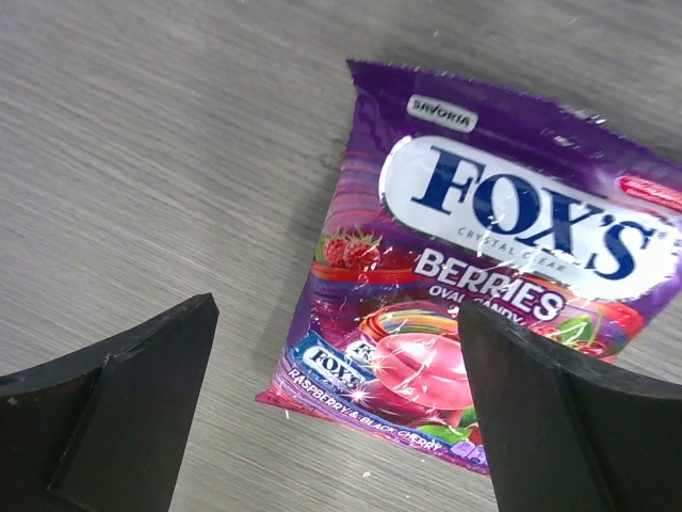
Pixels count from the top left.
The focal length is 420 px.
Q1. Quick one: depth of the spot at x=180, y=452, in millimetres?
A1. 118 millimetres.

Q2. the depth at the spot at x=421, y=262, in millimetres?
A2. 148 millimetres.

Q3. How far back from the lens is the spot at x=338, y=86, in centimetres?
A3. 15.4 centimetres.

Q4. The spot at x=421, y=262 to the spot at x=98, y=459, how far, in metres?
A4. 0.108 metres.

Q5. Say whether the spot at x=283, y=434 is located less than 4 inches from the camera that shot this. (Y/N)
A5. N.

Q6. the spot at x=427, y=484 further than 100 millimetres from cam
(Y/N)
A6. Y.

